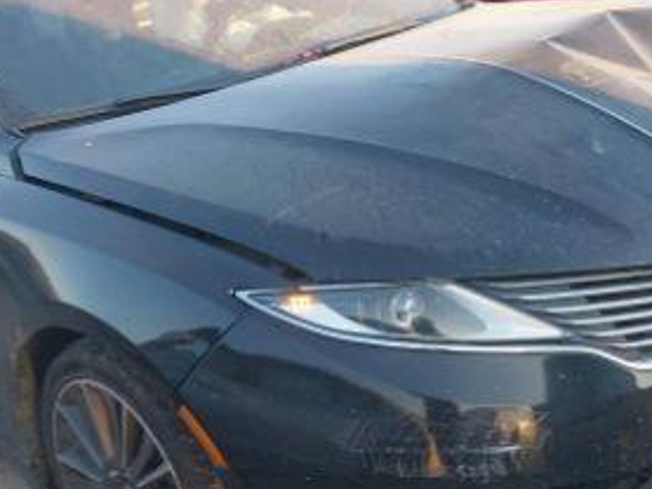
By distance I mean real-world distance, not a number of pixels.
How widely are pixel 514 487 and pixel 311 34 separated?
1713mm

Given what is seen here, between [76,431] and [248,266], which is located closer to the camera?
[248,266]

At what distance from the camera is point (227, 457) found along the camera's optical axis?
239cm

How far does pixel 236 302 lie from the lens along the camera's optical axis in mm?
2353

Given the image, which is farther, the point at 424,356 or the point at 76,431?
the point at 76,431

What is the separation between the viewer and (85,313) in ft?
8.55

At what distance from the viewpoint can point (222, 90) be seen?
3111 millimetres

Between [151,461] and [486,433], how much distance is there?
0.84 metres

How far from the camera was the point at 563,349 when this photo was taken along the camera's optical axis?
2.27 metres

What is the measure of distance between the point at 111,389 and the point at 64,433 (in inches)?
14.0

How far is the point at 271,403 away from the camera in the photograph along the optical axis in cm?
230

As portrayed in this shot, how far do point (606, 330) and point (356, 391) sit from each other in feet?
1.65

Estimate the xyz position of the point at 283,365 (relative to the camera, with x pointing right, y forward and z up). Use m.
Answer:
(-0.08, 2.28, -0.24)

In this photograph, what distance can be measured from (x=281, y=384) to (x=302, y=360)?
0.22ft

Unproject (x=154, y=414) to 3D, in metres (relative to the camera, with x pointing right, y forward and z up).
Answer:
(-0.37, 2.52, -0.37)

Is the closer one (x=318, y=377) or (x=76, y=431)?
(x=318, y=377)

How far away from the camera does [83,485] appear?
292cm

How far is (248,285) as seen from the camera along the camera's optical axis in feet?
7.73

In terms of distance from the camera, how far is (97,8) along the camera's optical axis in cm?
338

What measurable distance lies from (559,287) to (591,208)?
21 cm

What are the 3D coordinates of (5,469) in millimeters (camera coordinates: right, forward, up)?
(-1045, 3786, -734)
